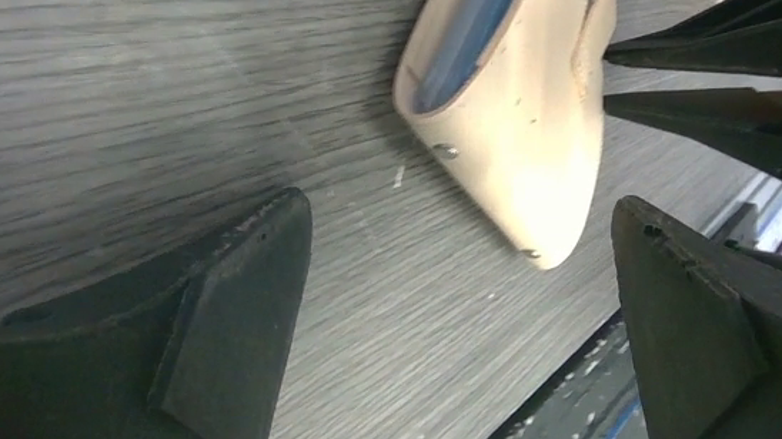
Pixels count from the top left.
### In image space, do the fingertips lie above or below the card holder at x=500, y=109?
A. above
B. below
B.

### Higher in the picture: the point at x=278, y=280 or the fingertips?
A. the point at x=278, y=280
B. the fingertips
B.

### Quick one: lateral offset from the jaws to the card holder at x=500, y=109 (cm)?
1.1 centimeters to the right

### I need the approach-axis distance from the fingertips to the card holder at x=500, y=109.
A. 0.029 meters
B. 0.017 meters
A.

